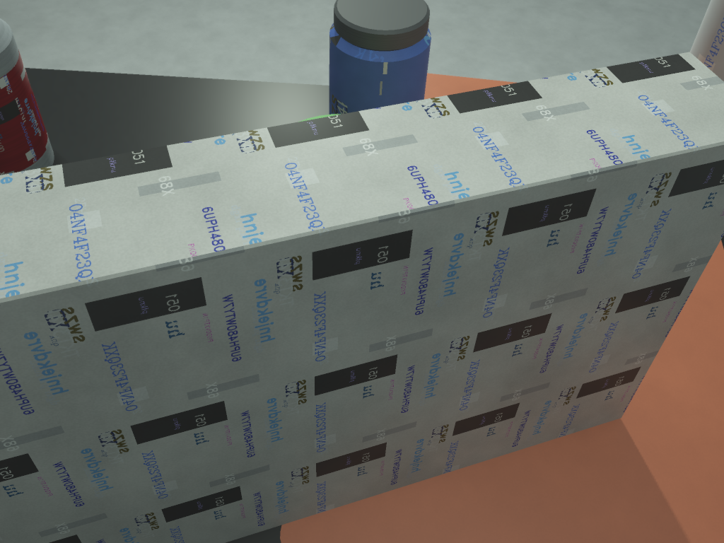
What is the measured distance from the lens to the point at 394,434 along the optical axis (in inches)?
13.11

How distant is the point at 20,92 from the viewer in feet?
1.572

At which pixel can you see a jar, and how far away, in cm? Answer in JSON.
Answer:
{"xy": [377, 54], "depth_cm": 48.6}

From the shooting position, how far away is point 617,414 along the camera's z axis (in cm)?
40.3

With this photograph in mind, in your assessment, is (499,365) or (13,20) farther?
(13,20)

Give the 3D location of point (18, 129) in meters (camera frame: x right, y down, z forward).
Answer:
(-0.223, -0.093, 0.487)

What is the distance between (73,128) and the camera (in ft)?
1.842

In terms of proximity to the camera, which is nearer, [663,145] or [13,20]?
[663,145]

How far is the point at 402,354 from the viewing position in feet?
0.943

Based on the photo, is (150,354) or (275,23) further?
(275,23)

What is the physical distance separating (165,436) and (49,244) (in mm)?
91

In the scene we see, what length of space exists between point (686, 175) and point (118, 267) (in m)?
0.194

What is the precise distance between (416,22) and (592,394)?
0.260m

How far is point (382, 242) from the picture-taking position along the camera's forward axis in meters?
0.236

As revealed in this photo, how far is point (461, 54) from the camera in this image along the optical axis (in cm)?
176.1

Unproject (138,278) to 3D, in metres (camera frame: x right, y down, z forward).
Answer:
(-0.063, 0.002, 0.212)

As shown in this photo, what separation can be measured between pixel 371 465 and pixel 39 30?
174.0 centimetres

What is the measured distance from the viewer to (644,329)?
0.341 meters
